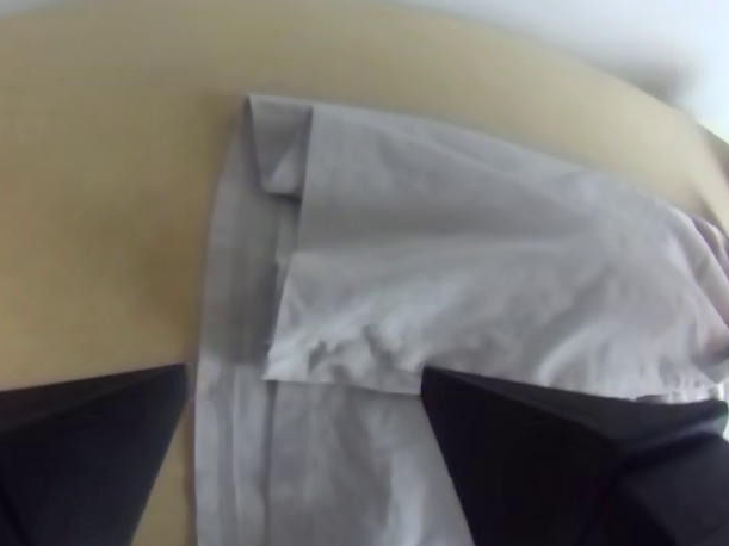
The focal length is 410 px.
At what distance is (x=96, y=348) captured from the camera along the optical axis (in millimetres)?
152

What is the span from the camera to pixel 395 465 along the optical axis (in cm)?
16.7

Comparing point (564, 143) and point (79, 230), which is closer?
point (79, 230)

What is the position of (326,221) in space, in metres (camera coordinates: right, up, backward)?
(-0.017, 0.024, -0.188)

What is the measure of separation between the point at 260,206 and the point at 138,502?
0.496 feet

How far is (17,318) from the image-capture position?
142mm

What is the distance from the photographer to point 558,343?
185 mm

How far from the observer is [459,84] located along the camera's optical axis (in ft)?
0.91

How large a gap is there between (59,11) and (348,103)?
24.7 centimetres

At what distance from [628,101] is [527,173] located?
0.28m

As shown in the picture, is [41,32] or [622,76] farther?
[622,76]

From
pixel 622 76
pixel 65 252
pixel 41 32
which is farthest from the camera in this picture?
pixel 622 76

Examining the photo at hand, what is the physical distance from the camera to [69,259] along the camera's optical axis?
0.526ft

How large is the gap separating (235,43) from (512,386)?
259mm

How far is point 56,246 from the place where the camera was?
0.16 metres

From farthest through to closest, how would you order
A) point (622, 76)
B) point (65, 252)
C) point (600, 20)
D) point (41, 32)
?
point (622, 76) → point (600, 20) → point (41, 32) → point (65, 252)

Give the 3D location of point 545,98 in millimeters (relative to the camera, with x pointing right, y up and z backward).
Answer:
(161, 147, -308)

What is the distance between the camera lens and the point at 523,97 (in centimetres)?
29.7

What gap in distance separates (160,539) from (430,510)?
118 millimetres

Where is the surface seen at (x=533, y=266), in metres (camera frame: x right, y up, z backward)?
(0.085, 0.003, -0.193)

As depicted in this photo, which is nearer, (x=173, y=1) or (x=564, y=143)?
(x=173, y=1)

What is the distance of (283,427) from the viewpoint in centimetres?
16.7

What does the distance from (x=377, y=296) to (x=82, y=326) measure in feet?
0.44
